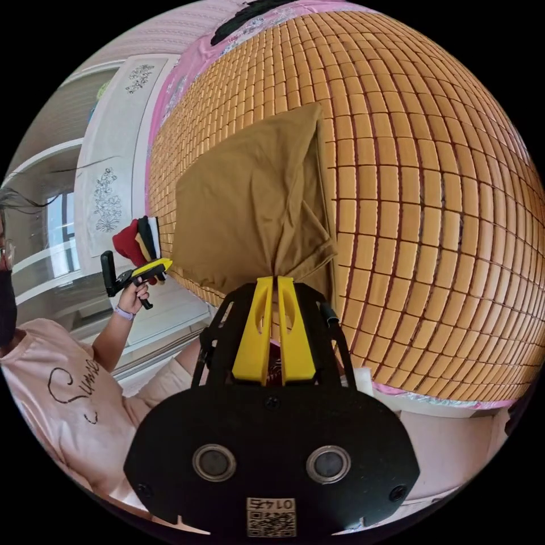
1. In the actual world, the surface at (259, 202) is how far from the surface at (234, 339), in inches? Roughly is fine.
about 7 inches
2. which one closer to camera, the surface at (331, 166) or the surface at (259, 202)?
the surface at (331, 166)
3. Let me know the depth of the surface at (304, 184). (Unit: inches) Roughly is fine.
about 6 inches
